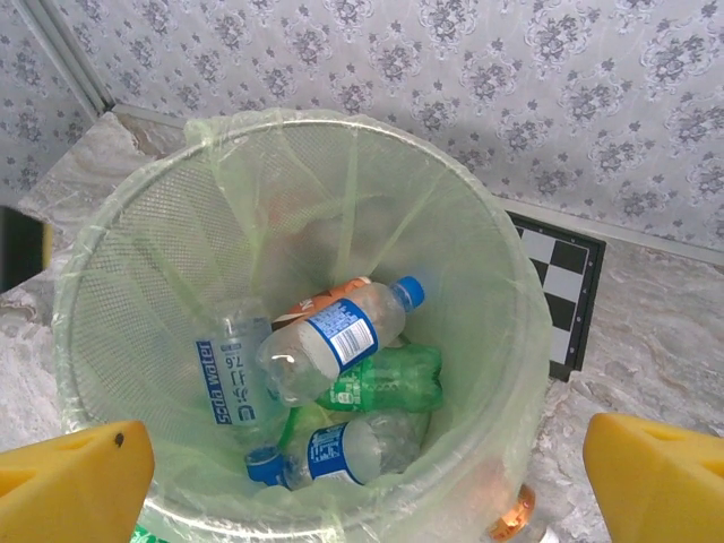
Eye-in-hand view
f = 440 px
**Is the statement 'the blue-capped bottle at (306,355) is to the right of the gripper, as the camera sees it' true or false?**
false

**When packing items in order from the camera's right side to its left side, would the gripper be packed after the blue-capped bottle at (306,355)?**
no

